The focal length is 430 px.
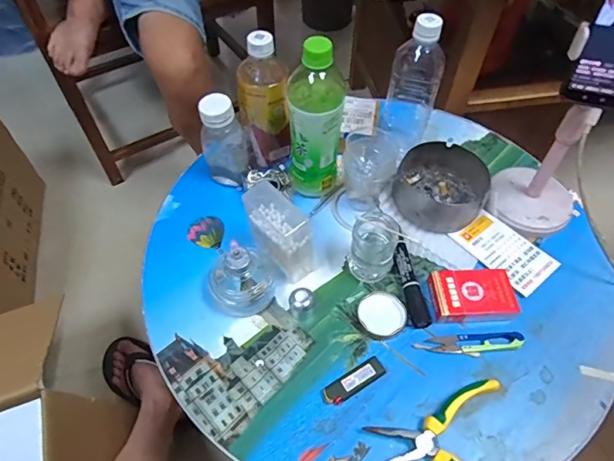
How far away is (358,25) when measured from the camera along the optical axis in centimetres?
133.3

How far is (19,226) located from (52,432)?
0.67 metres

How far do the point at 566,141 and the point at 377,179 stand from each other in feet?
0.72

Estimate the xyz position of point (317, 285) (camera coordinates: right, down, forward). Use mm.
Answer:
(13, 67, 525)

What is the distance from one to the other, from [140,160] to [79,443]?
0.91m

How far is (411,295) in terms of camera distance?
0.50m

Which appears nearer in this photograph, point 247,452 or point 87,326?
point 247,452

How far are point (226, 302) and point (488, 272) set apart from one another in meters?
0.30

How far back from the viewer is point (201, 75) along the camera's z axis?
0.82 metres

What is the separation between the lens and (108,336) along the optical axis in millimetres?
1069

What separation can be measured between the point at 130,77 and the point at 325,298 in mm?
1408

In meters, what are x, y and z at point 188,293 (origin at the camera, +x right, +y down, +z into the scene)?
(-0.142, 0.075, 0.515)

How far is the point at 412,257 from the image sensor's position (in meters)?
0.54

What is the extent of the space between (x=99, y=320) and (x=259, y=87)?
0.81 metres

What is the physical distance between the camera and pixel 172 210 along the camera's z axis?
0.59m

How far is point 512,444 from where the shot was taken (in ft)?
1.37

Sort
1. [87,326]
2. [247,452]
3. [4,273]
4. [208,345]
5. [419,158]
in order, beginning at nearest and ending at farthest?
[247,452] → [208,345] → [419,158] → [4,273] → [87,326]

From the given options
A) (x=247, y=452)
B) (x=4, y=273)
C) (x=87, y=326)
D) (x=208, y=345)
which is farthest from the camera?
(x=87, y=326)

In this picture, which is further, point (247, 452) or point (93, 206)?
point (93, 206)

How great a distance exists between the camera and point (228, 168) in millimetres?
588

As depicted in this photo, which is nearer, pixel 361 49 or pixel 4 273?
pixel 4 273

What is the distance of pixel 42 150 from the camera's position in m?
1.24

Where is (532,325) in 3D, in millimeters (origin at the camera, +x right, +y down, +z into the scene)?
(253, 106, 484)
